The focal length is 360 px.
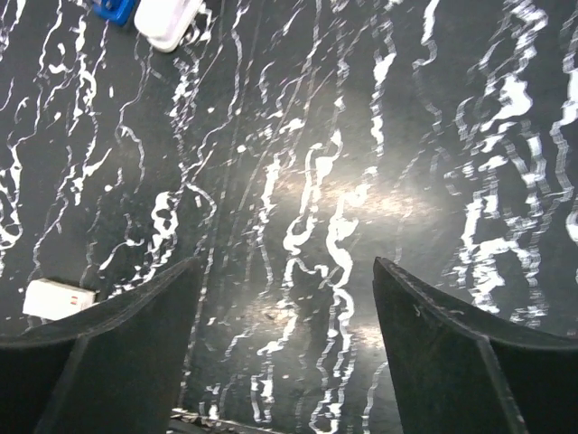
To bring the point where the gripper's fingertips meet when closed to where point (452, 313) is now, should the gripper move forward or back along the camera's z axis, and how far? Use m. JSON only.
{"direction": "back", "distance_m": 0.060}

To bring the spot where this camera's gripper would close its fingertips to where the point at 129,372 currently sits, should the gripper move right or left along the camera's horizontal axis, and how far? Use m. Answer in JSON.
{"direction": "left", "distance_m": 0.037}

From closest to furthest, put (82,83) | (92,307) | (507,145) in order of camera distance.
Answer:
(92,307), (507,145), (82,83)

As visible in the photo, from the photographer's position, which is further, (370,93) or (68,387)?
(370,93)

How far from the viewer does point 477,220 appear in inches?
12.84

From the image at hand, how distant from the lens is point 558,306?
1.049 ft

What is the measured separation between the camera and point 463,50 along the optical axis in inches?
13.08

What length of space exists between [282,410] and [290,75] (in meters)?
0.318

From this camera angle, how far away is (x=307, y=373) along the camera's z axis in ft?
1.080

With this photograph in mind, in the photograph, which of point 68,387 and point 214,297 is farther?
point 214,297

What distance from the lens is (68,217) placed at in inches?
13.61

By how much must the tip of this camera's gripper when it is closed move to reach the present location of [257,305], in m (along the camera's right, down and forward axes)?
(-0.028, 0.060, 0.185)

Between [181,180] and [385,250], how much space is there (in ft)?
0.672

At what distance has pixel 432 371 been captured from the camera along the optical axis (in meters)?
0.090

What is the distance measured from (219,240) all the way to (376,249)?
148mm

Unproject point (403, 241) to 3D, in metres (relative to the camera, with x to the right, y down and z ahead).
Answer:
(0.106, 0.020, 0.329)

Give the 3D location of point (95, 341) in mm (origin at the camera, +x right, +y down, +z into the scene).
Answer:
(-39, 24, 71)

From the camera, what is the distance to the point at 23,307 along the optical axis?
0.345 metres

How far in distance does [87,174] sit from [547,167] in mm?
439

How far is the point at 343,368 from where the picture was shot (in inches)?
12.90

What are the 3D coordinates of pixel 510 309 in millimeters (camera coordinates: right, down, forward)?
(203, 82, 322)

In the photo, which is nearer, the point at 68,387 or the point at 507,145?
the point at 68,387

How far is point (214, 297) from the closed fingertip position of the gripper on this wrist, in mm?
206

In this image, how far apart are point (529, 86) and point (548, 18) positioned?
66 millimetres

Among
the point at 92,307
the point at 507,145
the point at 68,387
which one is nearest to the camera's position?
the point at 68,387

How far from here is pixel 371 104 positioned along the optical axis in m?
0.335

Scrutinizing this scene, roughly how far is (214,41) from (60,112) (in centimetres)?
16.9
